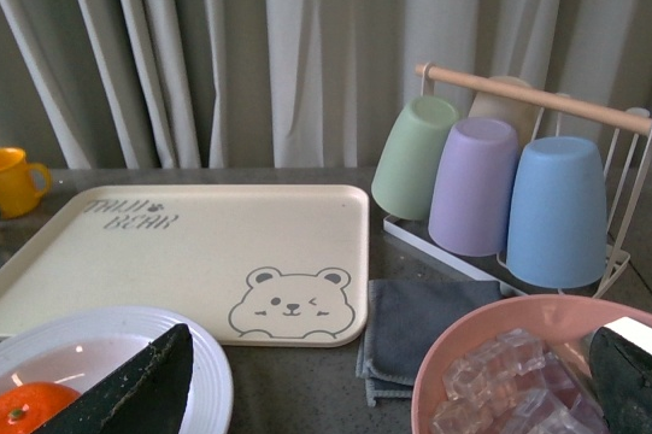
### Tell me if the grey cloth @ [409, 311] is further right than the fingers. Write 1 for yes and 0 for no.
1

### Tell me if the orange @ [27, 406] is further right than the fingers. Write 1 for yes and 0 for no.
0

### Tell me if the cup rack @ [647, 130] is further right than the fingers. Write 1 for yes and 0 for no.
1

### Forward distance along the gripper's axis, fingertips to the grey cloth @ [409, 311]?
25.6 centimeters

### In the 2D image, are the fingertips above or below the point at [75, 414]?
above

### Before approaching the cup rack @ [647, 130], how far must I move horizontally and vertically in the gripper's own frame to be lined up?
21.4 centimeters right and 4.4 centimeters down

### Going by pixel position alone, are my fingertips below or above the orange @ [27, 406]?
above

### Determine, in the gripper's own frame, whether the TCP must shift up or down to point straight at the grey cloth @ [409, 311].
down

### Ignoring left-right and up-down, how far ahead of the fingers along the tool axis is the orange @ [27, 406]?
12.4 centimeters

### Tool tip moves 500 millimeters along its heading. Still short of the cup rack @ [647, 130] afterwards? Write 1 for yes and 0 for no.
0

